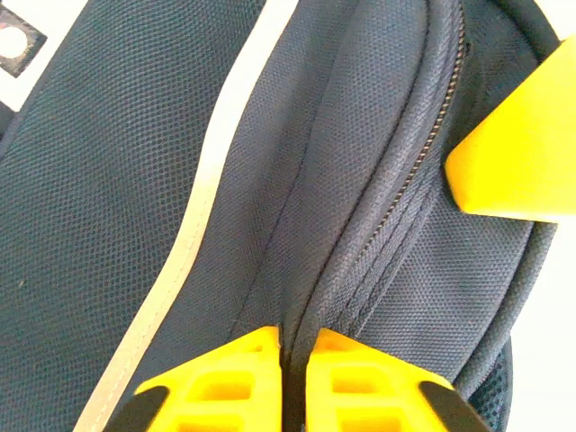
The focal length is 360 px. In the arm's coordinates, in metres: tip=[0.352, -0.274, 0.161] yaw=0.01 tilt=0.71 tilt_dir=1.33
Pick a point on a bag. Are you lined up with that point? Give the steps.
Bag: pixel (337, 229)
Where the gripper would land if lowered vertically: (294, 347)
Error right in the picture ≈ 0.005 m
Error up in the picture ≈ 0.027 m
Picture right, in the arm's axes = (cos(yaw), sin(yaw)) = (cos(0.01), sin(0.01)) = (1.000, 0.010)
Picture up, in the arm's axes = (-sin(yaw), cos(yaw)) = (-0.010, 1.000)
Move = error right × picture right + error up × picture up = 0.005 × (1.000, 0.010) + 0.027 × (-0.010, 1.000) = (0.005, 0.027) m
Goal = tip + move = (0.352, -0.274) + (0.005, 0.027) = (0.357, -0.247) m
Length of the move = √(0.005² + 0.027²) = 0.027 m
Lined up (within 0.02 m)? 0.027 ≥ 0.02, so no
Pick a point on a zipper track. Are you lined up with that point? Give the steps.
Zipper track: pixel (397, 200)
Where the gripper would land if lowered vertically: (294, 347)
Error right in the picture ≈ 0.019 m
Error up in the picture ≈ 0.034 m
Picture right, in the arm's axes = (cos(yaw), sin(yaw)) = (cos(0.01), sin(0.01)) = (1.000, 0.010)
Picture up, in the arm's axes = (-sin(yaw), cos(yaw)) = (-0.010, 1.000)
Move = error right × picture right + error up × picture up = 0.019 × (1.000, 0.010) + 0.034 × (-0.010, 1.000) = (0.019, 0.034) m
Goal = tip + move = (0.352, -0.274) + (0.019, 0.034) = (0.371, -0.240) m
Length of the move = √(0.019² + 0.034²) = 0.039 m
Lined up (within 0.02 m)? 0.039 ≥ 0.02, so no
